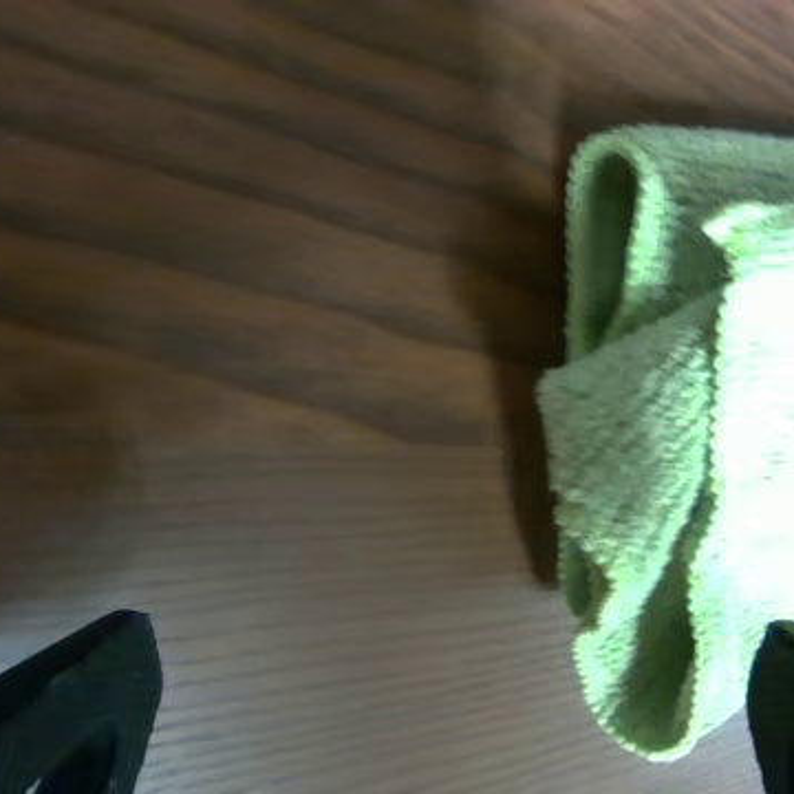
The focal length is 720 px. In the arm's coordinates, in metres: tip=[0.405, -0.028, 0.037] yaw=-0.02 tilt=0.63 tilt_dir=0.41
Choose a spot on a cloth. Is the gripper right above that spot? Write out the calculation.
Cloth: pixel (775, 398)
Spot straight below the gripper: (303, 535)
Offset right in the image ~ 0.072 m
Offset up in the image ~ 0.026 m
Image right, in the arm's axes = (cos(yaw), sin(yaw)) = (cos(-0.02), sin(-0.02)) = (1.000, -0.020)
Image up, in the arm's axes = (-sin(yaw), cos(yaw)) = (0.020, 1.000)
Move = offset right * image right + offset up * image up = 0.072 * (1.000, -0.020) + 0.026 * (0.020, 1.000) = (0.073, 0.025) m
Target = tip + move = (0.405, -0.028) + (0.073, 0.025) = (0.478, -0.003) m
Distance to move = sqrt(0.073**2 + 0.025**2) = 0.077 m
Lined up (within 0.02 m)? 0.077 >= 0.02, so no
